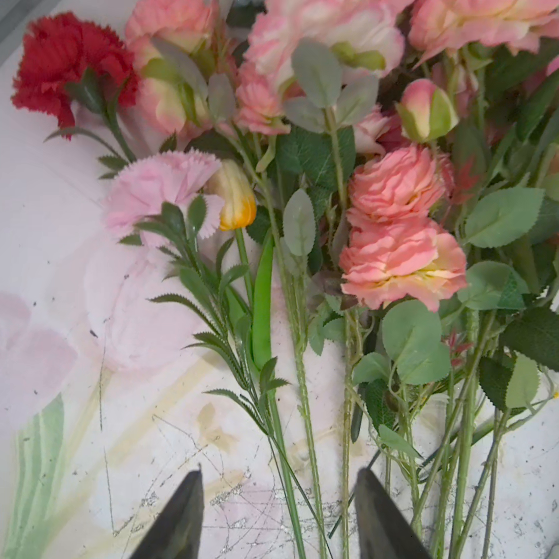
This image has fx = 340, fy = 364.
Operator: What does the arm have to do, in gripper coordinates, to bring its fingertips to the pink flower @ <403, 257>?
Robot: Right: 6.8 centimetres, up: 2.2 centimetres, forward: 11.3 centimetres.
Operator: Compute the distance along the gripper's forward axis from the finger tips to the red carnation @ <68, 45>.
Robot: 14.7 centimetres.
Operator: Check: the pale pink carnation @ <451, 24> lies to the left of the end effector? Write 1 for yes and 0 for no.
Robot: 0
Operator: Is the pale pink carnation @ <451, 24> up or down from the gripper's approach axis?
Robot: Up.
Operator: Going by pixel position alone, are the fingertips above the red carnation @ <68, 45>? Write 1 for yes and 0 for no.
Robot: 0.
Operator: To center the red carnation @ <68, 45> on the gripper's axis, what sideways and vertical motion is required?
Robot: Left: 10.7 centimetres, up: 11.6 centimetres.
